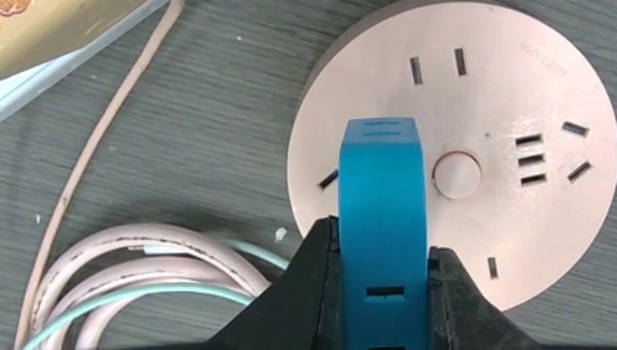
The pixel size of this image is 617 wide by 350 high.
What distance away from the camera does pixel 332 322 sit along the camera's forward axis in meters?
0.095

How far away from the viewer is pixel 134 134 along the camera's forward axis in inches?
8.59

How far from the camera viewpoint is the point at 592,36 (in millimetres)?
197

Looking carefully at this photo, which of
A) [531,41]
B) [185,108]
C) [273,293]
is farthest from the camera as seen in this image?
[185,108]

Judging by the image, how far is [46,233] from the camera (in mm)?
227

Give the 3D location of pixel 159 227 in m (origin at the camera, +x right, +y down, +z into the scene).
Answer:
(-0.047, 0.017, 0.215)

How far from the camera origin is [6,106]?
193 millimetres

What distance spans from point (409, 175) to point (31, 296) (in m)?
0.165

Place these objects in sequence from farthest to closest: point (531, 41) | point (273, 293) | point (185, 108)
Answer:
point (185, 108)
point (531, 41)
point (273, 293)

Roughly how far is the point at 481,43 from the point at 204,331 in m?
0.144

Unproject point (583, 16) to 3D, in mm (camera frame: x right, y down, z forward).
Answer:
(89, -51, 195)

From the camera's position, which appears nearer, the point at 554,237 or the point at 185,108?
the point at 554,237

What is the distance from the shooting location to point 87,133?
8.63 inches

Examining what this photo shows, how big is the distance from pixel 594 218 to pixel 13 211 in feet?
0.627

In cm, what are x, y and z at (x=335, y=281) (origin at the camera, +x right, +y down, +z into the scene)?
(0.5, 1.9, 11.3)

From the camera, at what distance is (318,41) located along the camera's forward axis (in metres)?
0.204

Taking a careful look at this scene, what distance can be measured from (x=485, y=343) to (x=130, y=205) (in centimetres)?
16.6

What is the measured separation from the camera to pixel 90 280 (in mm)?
225

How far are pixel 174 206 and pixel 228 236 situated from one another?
0.021 metres

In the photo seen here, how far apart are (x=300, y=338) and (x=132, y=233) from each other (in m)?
0.139

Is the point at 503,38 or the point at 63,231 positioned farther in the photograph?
the point at 63,231

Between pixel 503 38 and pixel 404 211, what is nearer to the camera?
pixel 404 211

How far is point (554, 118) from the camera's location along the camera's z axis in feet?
0.585
